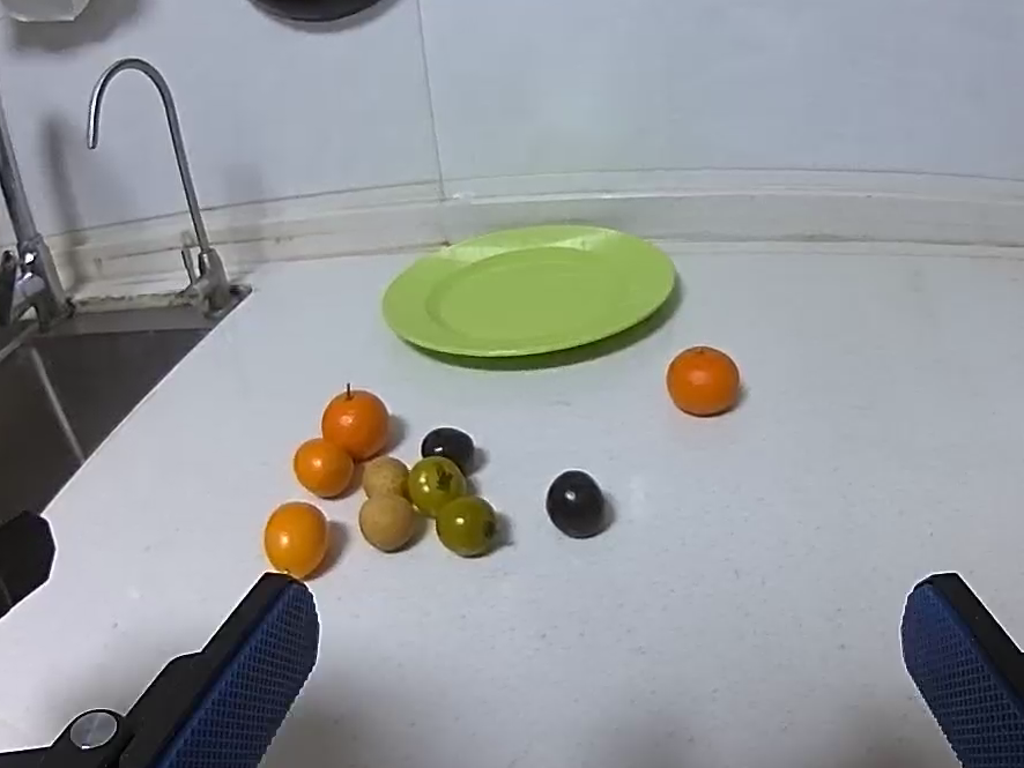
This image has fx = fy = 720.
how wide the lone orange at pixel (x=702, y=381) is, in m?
~0.042 meters
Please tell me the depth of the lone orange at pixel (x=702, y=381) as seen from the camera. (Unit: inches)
~15.2 inches
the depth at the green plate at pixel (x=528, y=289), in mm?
~545 millimeters
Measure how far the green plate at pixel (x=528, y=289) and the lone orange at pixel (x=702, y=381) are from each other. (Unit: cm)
~20.6 centimeters
